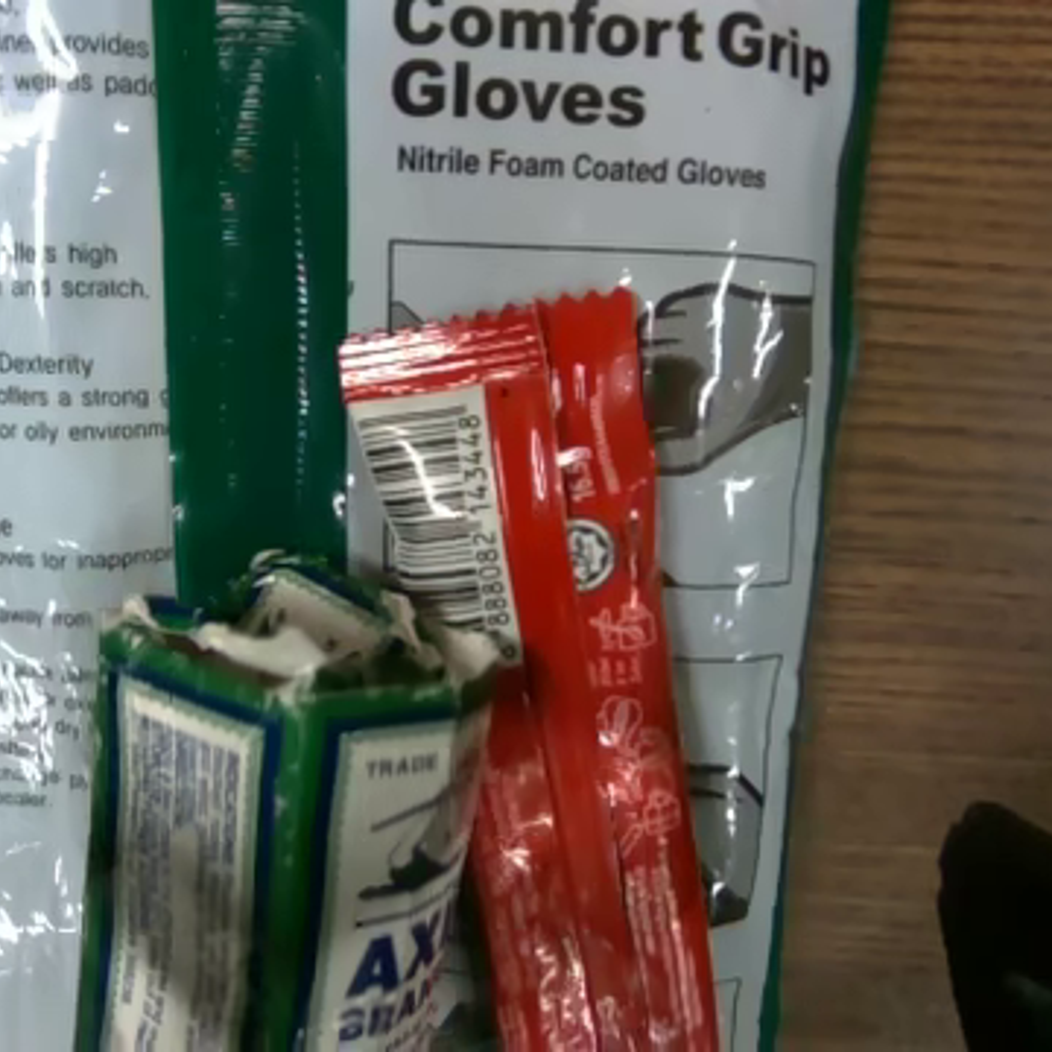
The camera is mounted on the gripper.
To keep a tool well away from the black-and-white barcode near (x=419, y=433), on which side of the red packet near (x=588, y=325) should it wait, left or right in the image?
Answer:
right
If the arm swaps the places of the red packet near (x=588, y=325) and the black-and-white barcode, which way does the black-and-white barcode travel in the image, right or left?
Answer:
right
